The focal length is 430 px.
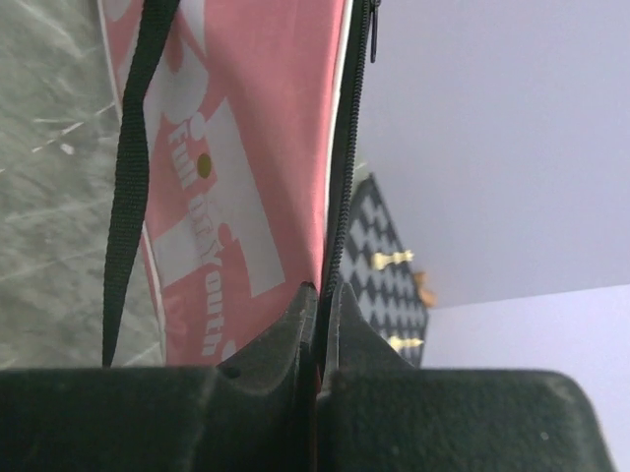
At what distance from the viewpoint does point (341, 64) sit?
0.148 m

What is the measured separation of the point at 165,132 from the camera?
0.654ft

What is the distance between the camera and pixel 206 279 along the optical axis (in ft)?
0.594

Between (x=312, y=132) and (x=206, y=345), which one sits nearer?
(x=312, y=132)

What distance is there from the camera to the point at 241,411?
43 mm

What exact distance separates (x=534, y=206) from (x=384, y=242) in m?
0.262

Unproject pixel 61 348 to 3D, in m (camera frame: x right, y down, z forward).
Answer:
(-0.142, 0.063, 0.249)

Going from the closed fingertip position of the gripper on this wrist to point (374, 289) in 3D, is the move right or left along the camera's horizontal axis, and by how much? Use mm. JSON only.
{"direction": "right", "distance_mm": 81}

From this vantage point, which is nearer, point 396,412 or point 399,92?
point 396,412

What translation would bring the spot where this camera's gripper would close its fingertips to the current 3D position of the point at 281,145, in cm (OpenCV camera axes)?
(-1.6, -5.0, 0.4)

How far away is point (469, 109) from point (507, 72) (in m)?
0.073

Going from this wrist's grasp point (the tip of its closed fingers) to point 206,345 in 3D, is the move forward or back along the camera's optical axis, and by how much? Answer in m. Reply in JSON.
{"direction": "forward", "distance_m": 0.030}

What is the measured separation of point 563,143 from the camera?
0.616m

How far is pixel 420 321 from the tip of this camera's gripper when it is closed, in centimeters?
66.6

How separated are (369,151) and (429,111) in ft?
0.396

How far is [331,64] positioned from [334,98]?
0.040 feet

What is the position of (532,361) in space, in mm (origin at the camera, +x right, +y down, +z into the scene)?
(364, 211, 691)

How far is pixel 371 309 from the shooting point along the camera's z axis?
1.913 feet

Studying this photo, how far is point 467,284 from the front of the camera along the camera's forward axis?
0.827 m

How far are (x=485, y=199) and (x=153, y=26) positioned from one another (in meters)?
0.623

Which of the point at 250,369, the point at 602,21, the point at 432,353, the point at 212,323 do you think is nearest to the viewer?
the point at 250,369

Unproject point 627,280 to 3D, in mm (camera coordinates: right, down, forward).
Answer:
(553, 79, 715)

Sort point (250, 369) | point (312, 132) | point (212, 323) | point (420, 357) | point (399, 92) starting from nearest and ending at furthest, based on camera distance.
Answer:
point (250, 369) → point (312, 132) → point (212, 323) → point (399, 92) → point (420, 357)

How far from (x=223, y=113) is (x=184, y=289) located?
77 millimetres

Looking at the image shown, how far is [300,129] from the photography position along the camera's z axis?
0.149 m

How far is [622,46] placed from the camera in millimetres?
522

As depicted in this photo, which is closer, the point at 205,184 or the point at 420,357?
the point at 205,184
